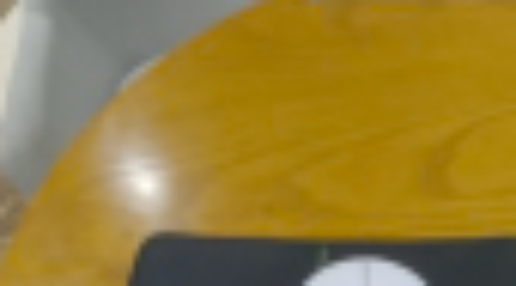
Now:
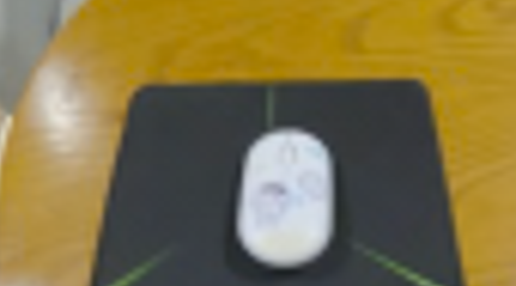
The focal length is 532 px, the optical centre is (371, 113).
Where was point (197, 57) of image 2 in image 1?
[229, 196]
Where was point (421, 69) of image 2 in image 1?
out of view
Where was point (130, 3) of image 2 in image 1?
[157, 114]
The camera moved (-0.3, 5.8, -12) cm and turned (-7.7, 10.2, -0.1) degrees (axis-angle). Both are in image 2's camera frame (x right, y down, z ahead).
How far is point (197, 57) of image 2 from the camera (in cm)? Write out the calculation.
Match in image 1: (229, 196)
Lens distortion: too large to triangulate
Depth by eye ≈ 44.7 cm
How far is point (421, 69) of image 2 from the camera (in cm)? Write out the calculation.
Match in image 1: out of view, so can't triangulate
Depth by eye ≈ 45.5 cm
